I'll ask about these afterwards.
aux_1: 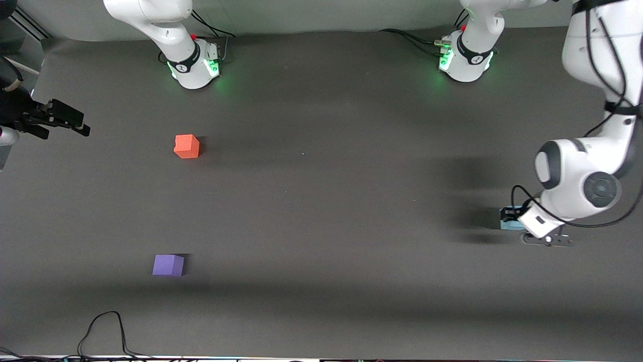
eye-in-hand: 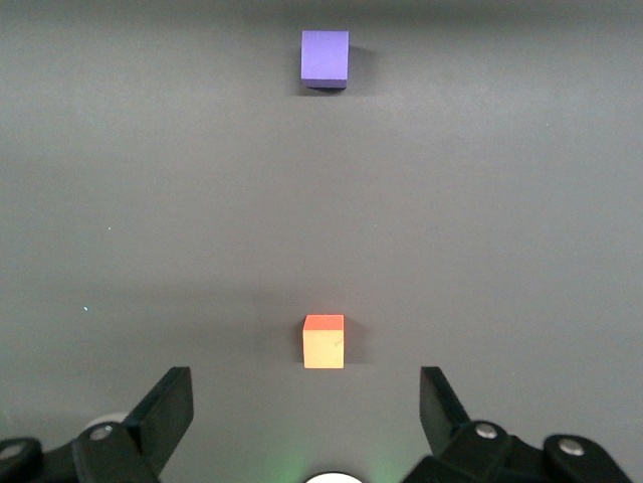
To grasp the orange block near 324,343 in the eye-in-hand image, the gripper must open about 2.5 inches.
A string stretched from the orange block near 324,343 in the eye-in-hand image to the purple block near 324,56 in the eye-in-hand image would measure 16.0 inches.
